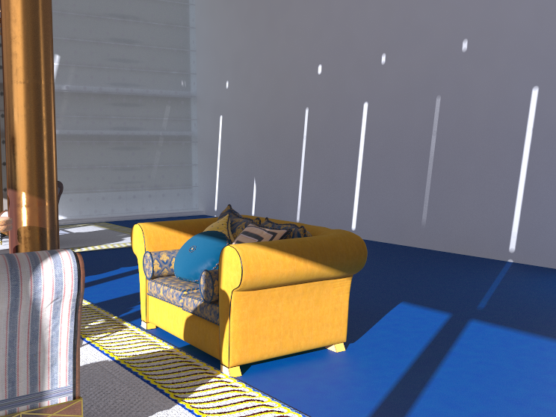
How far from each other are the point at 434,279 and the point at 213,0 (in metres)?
9.04

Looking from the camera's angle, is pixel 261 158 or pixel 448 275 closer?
pixel 448 275

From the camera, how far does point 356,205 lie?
10535 mm

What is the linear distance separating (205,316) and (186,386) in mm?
531

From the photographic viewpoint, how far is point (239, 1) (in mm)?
13071

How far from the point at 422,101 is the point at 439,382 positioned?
593cm

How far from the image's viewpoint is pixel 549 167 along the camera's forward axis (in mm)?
7637

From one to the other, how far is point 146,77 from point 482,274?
911cm

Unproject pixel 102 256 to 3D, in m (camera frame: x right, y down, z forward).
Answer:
(-2.36, 0.65, 9.03)

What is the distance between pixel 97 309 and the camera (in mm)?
5957

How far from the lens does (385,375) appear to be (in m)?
4.13

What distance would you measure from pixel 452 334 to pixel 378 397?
4.77 ft

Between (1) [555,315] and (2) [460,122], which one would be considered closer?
(1) [555,315]

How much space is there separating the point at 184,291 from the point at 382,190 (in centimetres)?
580

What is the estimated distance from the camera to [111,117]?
13713 millimetres

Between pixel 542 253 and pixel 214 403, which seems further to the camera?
pixel 542 253

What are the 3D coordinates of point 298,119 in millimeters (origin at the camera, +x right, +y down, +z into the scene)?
(364, -1578, 11677)

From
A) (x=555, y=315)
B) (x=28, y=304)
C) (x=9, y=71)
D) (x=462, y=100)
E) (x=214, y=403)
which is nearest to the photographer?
(x=28, y=304)

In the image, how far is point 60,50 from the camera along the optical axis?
13049mm

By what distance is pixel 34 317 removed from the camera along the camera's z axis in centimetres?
277

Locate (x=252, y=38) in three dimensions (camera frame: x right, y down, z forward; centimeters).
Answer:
(-50, -328, 1277)

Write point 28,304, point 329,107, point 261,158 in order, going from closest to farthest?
point 28,304 < point 329,107 < point 261,158

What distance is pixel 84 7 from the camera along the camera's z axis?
1325 centimetres
